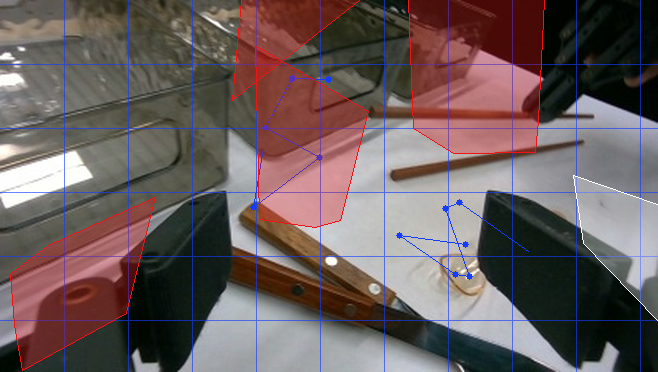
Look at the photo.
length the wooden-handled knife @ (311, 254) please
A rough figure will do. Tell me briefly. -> I'd put the wooden-handled knife @ (311, 254) at 0.10 m.
